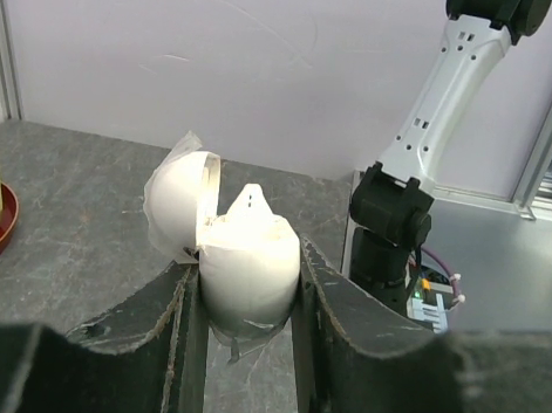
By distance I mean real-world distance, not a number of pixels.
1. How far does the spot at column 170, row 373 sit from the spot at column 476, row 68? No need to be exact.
Approximately 48 cm
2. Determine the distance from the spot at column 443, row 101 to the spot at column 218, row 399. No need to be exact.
Approximately 37 cm
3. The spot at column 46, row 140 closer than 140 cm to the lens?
Yes
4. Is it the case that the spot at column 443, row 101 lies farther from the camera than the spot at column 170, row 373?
Yes
